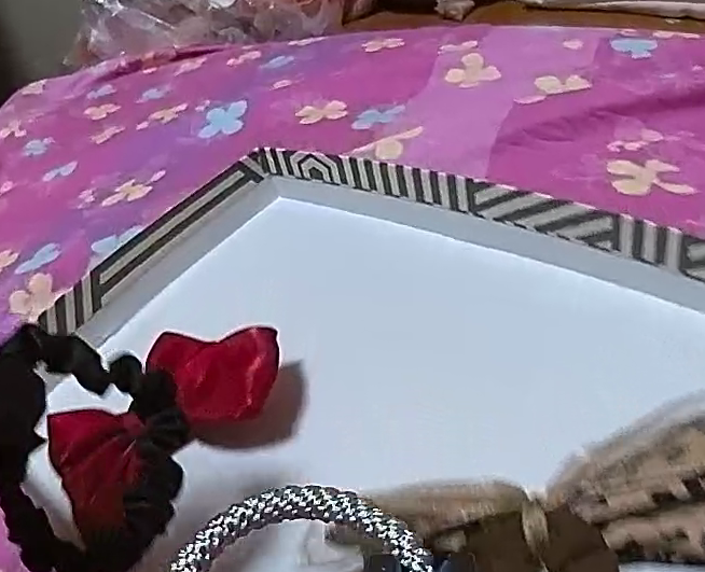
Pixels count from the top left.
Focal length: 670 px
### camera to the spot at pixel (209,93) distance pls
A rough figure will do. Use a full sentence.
The spot at pixel (209,93) sits 0.63 meters from the camera.

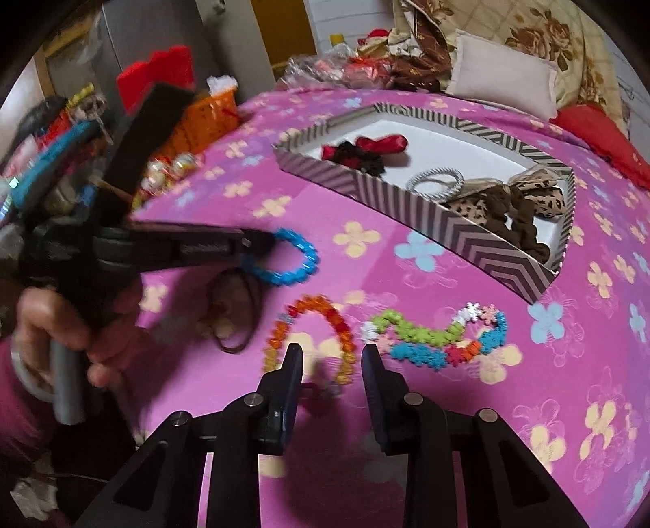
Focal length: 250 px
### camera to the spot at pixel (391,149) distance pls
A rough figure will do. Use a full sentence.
The spot at pixel (391,149) sits 0.24 meters from the camera.

